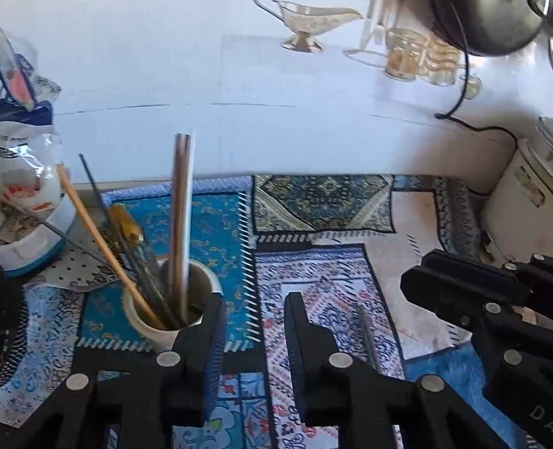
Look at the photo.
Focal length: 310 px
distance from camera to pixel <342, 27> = 0.307m
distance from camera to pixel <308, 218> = 0.480m
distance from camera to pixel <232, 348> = 0.320m
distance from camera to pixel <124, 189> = 0.395m
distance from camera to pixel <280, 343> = 0.332m
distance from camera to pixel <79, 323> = 0.303m
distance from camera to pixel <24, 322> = 0.237m
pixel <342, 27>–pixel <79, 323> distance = 0.483m
